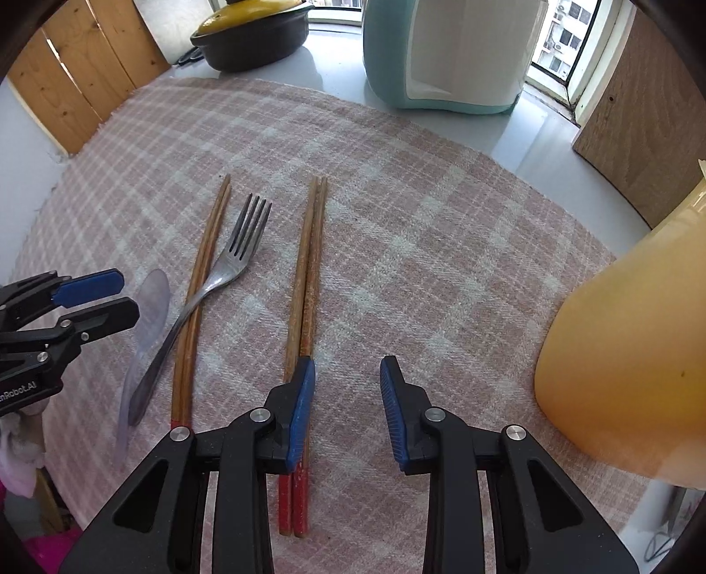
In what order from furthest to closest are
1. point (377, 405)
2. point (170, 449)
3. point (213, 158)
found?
1. point (213, 158)
2. point (377, 405)
3. point (170, 449)

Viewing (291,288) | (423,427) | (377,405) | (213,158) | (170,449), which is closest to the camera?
(170,449)

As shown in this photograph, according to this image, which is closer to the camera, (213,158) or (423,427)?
(423,427)

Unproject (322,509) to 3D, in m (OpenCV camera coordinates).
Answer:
(-0.014, 0.117, 0.112)

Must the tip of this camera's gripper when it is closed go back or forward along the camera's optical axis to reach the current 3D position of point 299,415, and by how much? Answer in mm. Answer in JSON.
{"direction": "back", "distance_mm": 48}

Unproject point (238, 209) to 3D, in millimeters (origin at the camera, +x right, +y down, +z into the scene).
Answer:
(-75, -57, 170)

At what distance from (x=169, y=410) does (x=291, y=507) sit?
0.094m

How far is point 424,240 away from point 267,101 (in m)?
0.208

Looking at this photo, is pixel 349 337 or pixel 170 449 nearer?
pixel 170 449

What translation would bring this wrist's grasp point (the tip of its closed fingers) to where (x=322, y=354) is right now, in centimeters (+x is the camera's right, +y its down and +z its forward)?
(-1.4, -0.5, 0.9)

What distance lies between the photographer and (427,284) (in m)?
0.147

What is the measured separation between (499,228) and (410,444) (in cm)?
14.4

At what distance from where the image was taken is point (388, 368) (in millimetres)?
116

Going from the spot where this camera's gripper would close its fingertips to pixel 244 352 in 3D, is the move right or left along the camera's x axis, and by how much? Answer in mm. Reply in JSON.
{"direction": "left", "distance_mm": 59}

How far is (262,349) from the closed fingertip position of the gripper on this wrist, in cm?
4.9

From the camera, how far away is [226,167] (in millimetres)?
184

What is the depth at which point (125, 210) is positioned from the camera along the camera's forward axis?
0.602 ft

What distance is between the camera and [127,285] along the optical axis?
15.9 centimetres

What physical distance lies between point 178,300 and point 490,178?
0.234 meters

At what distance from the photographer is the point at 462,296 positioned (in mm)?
143

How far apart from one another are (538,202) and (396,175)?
0.112 m

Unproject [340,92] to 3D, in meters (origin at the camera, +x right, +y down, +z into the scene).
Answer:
(-0.007, -0.194, 0.209)

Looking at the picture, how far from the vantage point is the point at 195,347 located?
14.2cm

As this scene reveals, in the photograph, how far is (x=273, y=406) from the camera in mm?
82

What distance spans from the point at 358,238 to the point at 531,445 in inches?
5.33

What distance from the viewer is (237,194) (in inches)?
6.84

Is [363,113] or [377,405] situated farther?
[363,113]
